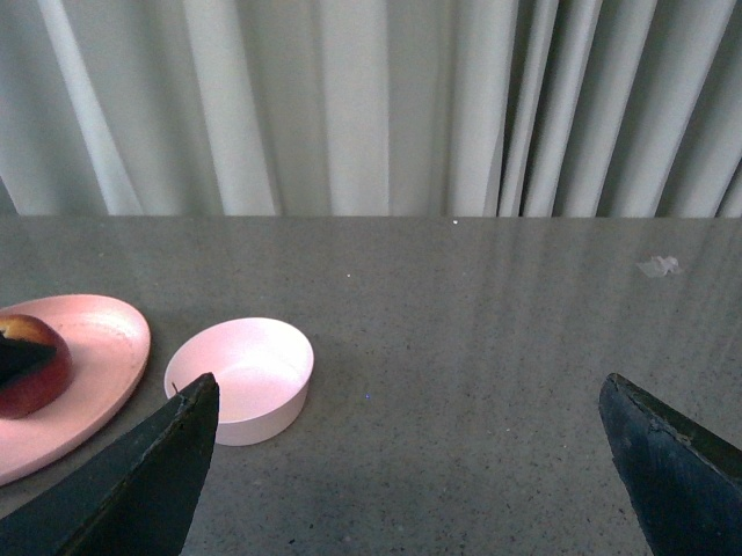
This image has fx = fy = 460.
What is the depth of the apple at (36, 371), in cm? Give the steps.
True span ~ 7.7 cm
Opposite edges: (36, 317), (36, 409)
Span in pixels = 409 - 317 = 92 px
Distance = focal length * true span / span in pixels = 460 * 7.7 / 92 = 38.5 cm
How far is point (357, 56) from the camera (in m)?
0.578
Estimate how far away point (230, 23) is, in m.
0.576
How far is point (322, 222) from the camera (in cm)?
70.6
